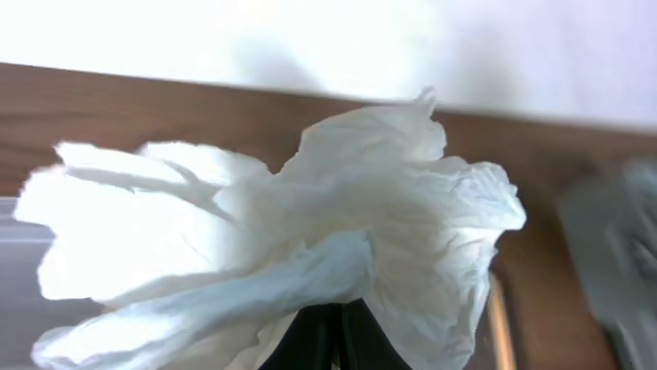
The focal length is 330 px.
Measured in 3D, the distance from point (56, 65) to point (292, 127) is 0.311 m.
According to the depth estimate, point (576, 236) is 0.445 m from the camera.
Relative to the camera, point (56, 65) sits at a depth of 0.425 m.
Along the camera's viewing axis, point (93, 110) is 0.415 m out.
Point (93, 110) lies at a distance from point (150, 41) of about 0.116 m.
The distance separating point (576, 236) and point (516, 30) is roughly 0.281 m.
